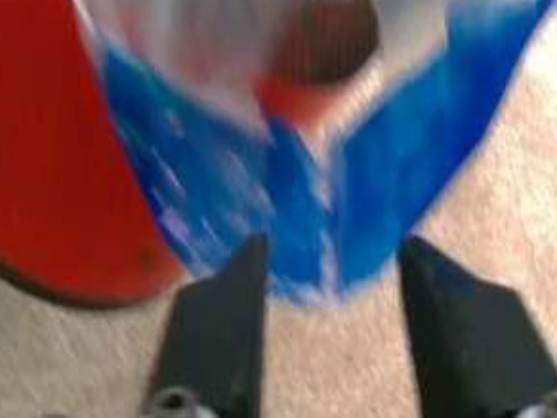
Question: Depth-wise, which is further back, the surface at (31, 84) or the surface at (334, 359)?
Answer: surface at (334, 359)

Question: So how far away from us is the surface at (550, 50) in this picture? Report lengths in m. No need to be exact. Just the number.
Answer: 0.88

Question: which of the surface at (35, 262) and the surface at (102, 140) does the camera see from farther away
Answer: surface at (35, 262)

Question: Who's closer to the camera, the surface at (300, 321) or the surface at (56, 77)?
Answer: surface at (56, 77)

